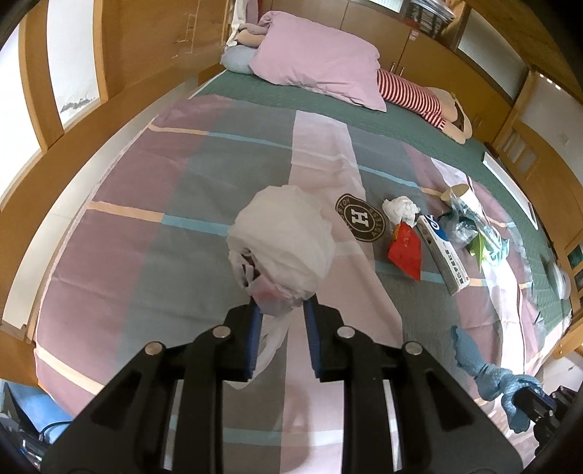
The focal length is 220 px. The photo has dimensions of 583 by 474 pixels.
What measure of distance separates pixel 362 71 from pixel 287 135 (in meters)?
0.55

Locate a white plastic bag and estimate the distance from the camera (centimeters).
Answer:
(284,241), 9.6 centimeters

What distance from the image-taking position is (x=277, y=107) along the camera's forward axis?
1.601 feet

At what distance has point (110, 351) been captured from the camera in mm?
143

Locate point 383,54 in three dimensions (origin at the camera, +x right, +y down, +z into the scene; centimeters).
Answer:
(57.6, -102.5, 86.6)

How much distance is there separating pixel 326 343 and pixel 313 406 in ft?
0.46

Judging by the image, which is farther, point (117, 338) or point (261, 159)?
point (261, 159)

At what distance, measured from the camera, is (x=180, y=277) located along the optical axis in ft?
0.68

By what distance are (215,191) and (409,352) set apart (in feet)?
0.90

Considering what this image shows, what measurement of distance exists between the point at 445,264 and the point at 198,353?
33.5 centimetres

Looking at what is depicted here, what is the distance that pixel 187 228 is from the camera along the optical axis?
24.1 cm

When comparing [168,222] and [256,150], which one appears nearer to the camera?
[168,222]

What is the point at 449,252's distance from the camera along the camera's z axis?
0.28 meters

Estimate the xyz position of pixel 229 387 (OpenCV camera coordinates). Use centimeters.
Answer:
(-4.6, 13.2, 15.6)

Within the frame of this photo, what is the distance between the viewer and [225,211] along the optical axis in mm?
266

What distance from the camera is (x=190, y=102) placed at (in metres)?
0.43

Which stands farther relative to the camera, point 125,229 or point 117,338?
point 125,229

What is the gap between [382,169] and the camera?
15.88 inches
